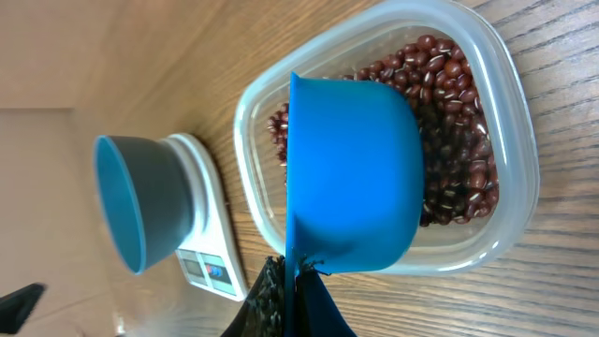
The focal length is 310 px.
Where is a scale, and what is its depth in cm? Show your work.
Pixel: (207, 252)
Opposite edges: (177, 134), (217, 294)
Size in pixels = √((217 − 177)² + (294 − 134)²) = 165 px
Real size ≈ 21.8 cm
Depth = focal length × real size ÷ size in pixels = 310 × 21.8 ÷ 165 = 41.0 cm
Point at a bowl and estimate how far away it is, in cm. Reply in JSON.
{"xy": [454, 247], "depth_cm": 12.5}
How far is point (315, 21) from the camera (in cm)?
23.7
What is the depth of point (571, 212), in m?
0.147
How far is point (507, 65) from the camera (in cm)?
10.3
